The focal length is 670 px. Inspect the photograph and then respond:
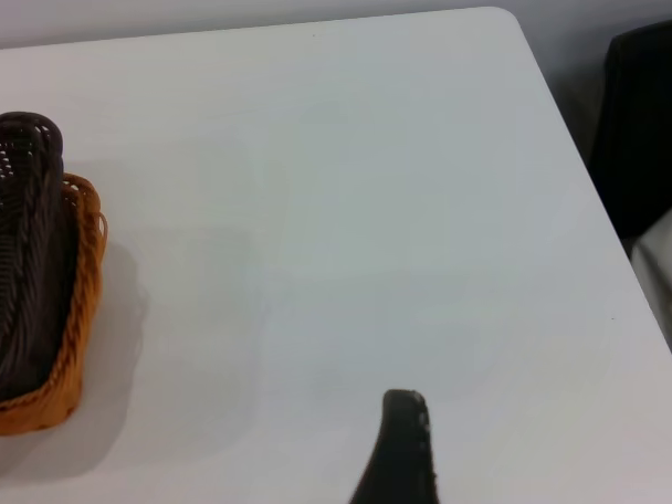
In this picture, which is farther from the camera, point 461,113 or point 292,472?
point 461,113

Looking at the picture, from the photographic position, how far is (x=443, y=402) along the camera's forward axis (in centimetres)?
48.6

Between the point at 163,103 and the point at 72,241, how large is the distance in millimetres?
261

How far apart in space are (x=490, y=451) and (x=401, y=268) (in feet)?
0.53

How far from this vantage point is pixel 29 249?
377mm

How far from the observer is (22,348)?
35.7cm

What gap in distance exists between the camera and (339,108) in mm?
663

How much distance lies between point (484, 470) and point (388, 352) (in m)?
0.11

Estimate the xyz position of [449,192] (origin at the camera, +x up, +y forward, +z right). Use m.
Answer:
(0.053, 0.598, 0.101)

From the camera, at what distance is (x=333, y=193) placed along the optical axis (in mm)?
600

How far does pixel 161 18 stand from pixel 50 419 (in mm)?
489

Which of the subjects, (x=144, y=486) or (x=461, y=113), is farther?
(x=461, y=113)

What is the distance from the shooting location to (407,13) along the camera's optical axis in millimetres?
759

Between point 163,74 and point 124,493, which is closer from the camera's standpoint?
point 124,493

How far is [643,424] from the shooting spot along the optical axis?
0.47m

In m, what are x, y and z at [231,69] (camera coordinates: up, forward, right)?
(0.190, 0.701, -0.108)

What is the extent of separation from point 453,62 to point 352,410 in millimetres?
395

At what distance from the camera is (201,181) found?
0.61m

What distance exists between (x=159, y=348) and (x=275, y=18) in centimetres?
42.9

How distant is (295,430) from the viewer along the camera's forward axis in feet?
1.56

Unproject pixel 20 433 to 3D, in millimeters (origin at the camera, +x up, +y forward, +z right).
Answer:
(-119, 441, -205)
